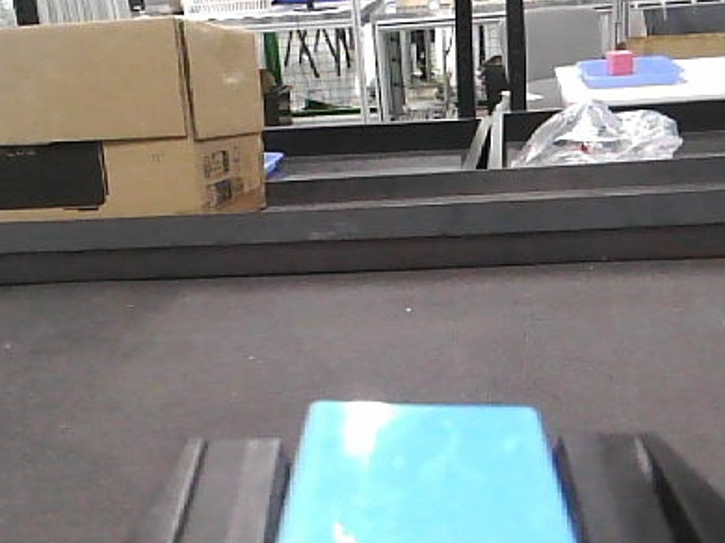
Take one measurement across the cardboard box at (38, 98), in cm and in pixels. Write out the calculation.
Physical span ≈ 21.2 cm
Opposite edges: (36, 27), (44, 218)
Span in pixels = √((44 − 36)² + (218 − 27)²) = 191 px
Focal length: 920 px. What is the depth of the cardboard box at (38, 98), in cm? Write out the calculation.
Depth = focal length × physical span ÷ span in pixels = 920 × 21.2 ÷ 191 = 102.1 cm
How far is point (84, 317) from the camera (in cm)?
96.0
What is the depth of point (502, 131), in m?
1.760
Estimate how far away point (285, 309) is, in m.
0.933
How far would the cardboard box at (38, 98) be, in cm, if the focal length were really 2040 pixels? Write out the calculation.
Depth = focal length × physical span ÷ span in pixels = 2040 × 21.2 ÷ 191 = 226.4 cm
